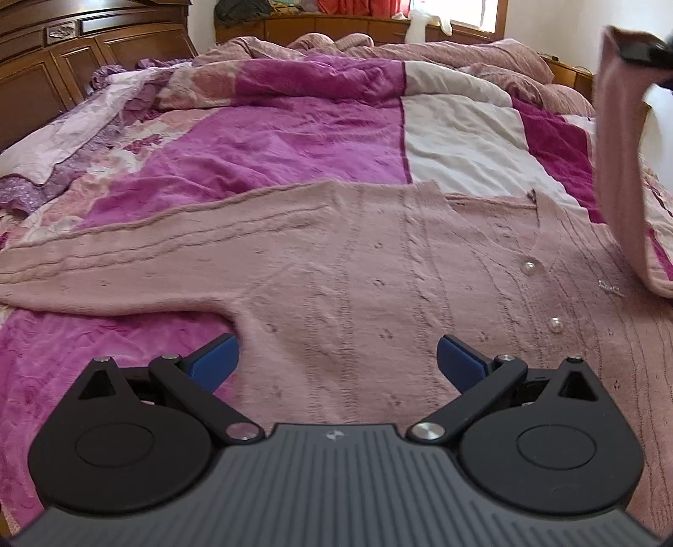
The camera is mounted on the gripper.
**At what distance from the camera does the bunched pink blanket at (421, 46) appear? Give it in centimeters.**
90.9

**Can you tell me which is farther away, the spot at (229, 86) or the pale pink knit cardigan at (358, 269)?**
spot at (229, 86)

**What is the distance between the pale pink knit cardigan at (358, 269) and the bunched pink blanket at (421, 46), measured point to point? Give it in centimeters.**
106.5

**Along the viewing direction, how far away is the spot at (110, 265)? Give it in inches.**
9.5

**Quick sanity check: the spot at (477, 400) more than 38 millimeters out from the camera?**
Yes

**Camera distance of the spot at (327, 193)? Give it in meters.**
0.328

